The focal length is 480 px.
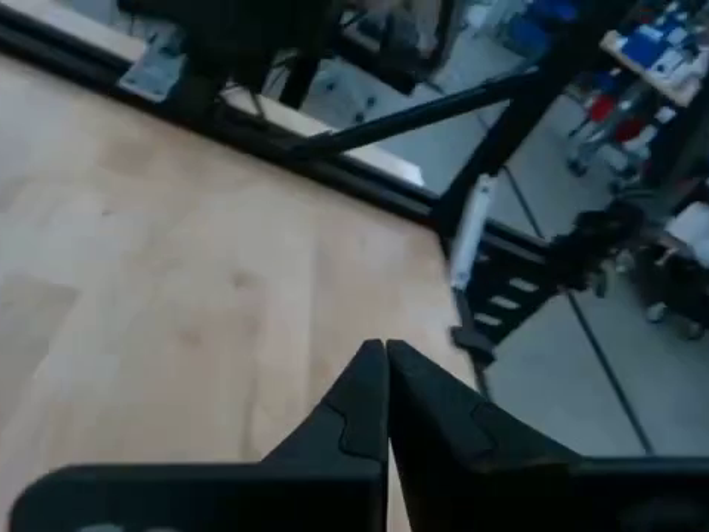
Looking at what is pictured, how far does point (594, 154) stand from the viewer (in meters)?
4.507

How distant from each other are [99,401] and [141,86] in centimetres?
38.9

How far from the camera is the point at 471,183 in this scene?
0.637 m

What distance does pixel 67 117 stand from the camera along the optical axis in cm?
47.6

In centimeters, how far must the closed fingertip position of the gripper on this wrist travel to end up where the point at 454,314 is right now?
46.4

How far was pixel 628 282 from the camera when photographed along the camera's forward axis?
332.4cm

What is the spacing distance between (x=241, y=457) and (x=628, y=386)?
2530mm

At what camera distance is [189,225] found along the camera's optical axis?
0.452 meters

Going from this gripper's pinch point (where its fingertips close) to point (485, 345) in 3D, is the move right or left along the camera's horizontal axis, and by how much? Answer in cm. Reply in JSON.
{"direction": "right", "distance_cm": 13.8}

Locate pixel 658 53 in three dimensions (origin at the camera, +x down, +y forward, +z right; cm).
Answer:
(-187.6, 431.9, 268.4)

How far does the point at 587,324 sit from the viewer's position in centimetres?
262.3

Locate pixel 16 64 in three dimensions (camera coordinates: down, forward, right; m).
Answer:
(-0.216, 0.496, -0.362)

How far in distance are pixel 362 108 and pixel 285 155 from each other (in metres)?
2.516

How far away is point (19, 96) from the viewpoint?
18.20 inches

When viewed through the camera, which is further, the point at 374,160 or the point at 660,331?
the point at 660,331

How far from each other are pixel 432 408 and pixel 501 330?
763 millimetres

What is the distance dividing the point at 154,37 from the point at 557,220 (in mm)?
3178

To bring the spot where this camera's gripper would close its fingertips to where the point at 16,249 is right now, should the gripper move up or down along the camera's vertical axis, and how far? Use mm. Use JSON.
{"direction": "up", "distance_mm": 33}

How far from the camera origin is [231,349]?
1.237 ft

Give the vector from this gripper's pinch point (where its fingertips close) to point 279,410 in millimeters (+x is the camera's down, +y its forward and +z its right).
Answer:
(89, 251, -63)

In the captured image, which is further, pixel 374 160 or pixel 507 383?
pixel 507 383

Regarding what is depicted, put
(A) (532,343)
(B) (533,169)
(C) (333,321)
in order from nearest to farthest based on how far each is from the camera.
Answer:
(C) (333,321)
(A) (532,343)
(B) (533,169)

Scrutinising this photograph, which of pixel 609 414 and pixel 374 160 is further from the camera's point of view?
pixel 609 414

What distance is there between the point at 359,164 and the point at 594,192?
416.5 centimetres

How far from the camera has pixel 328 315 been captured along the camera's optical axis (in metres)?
0.459

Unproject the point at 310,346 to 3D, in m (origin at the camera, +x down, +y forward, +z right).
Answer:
(0.071, 0.421, -0.039)

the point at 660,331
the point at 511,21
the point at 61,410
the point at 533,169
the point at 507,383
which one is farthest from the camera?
the point at 511,21
